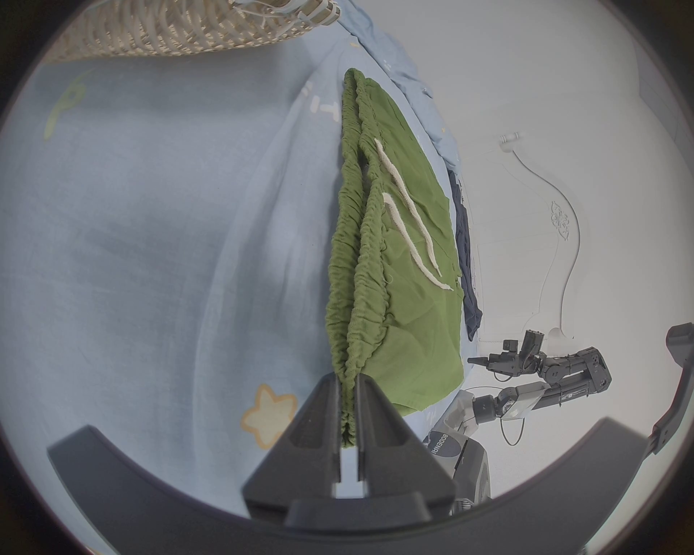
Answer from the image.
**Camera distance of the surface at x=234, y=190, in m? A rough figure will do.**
0.08

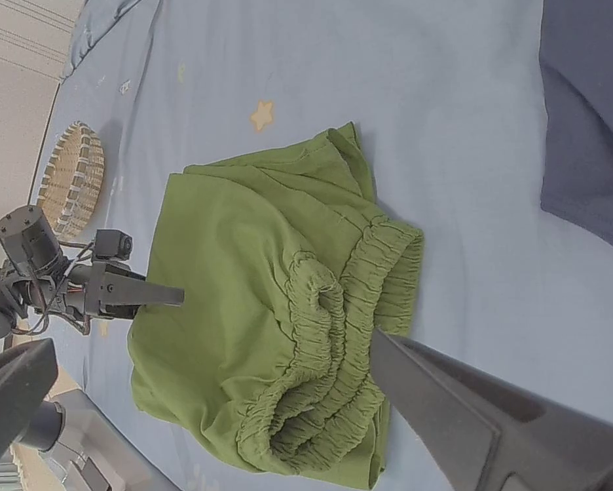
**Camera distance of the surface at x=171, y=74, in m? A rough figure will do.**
0.47

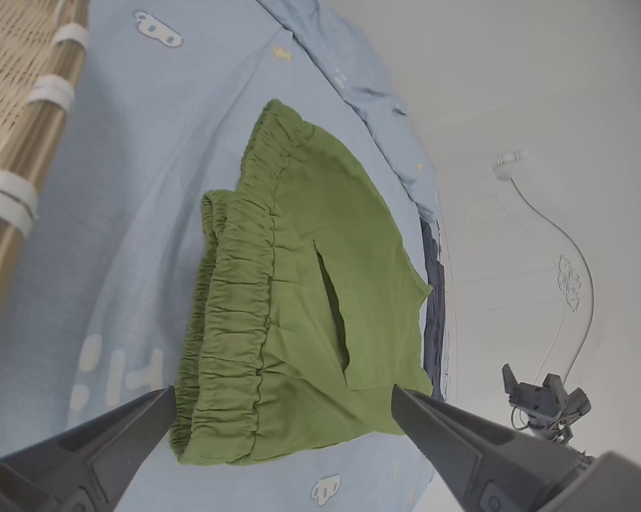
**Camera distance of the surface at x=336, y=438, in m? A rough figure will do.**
0.14

